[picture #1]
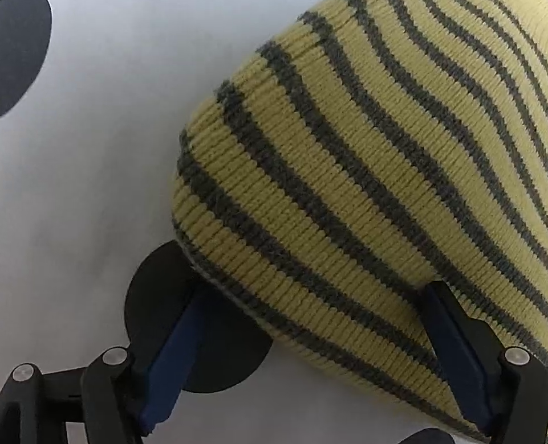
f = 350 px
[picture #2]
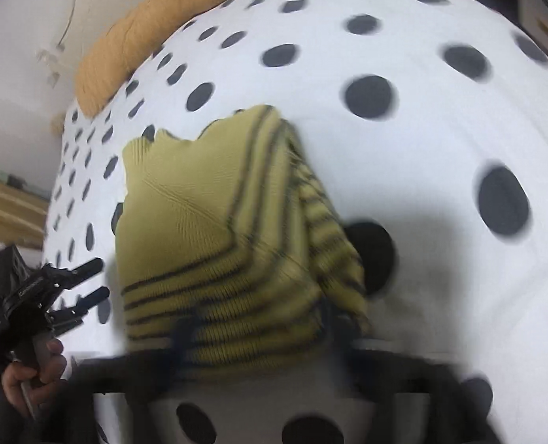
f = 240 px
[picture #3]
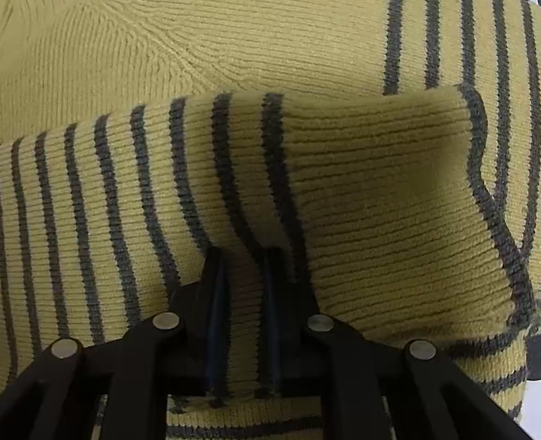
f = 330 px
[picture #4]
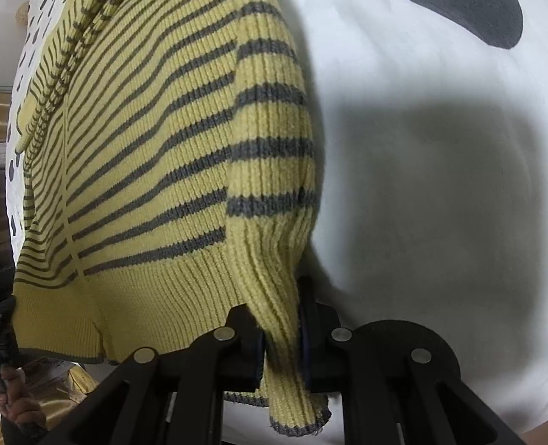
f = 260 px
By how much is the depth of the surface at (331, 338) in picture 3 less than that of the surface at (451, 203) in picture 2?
3.3 inches
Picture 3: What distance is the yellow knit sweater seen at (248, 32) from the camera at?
4.7 inches
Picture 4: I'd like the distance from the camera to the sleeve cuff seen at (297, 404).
3.4 inches
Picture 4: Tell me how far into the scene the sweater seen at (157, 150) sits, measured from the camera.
5.2 inches
